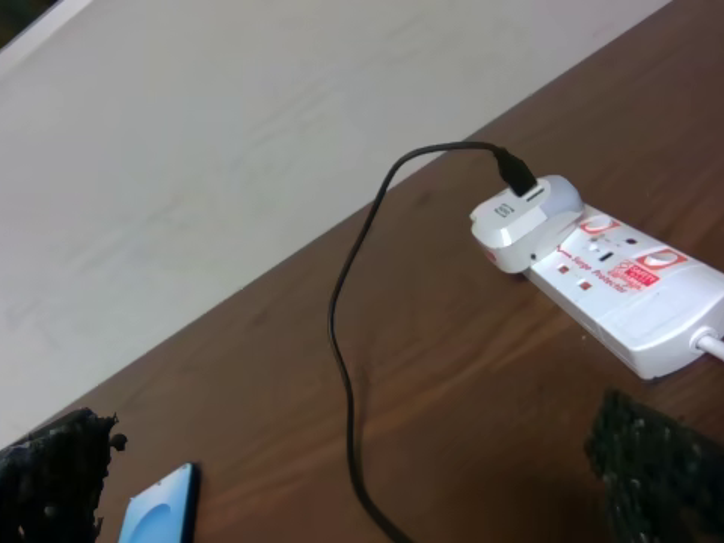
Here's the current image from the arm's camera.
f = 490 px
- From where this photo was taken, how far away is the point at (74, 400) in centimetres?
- 67.2 centimetres, roughly.
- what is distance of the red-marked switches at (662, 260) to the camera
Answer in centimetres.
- 27.2 centimetres, roughly.
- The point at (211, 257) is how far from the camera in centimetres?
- Close to 61.5 centimetres.
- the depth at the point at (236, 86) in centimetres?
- About 52.8 centimetres.
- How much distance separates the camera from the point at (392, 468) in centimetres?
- Maybe 29.8 centimetres.
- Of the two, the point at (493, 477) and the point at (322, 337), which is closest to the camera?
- I'd say the point at (493, 477).
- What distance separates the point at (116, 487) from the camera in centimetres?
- 44.5 centimetres.
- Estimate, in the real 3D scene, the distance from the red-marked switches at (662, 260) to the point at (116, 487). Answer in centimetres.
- Somewhere around 47.7 centimetres.
